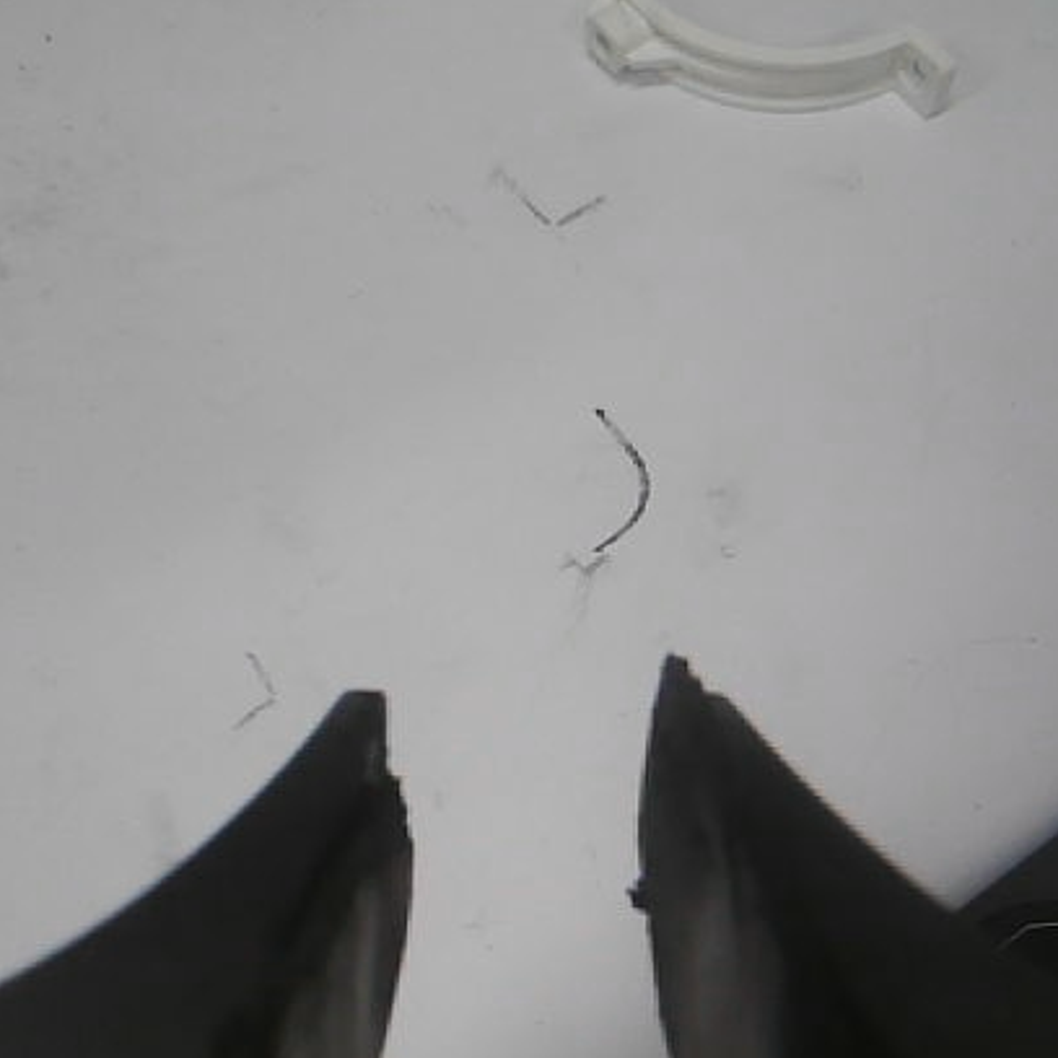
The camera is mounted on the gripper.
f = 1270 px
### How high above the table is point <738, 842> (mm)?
Point <738, 842> is 210 mm above the table.

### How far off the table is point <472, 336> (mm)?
Relative to the table, the height of point <472, 336> is 0 mm.

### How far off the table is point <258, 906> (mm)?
Measured up from the table, point <258, 906> is at 222 mm.

